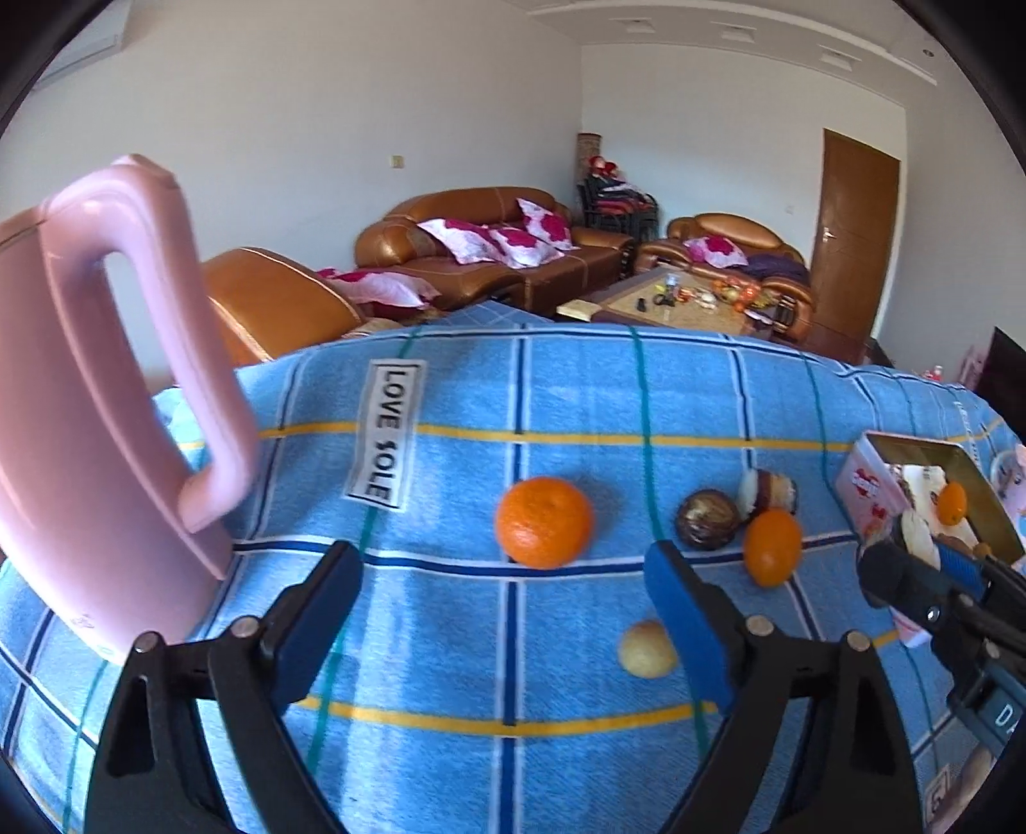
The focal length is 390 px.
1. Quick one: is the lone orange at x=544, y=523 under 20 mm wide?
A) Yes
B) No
B)
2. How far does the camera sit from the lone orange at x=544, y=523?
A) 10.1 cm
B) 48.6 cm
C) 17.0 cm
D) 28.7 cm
C)
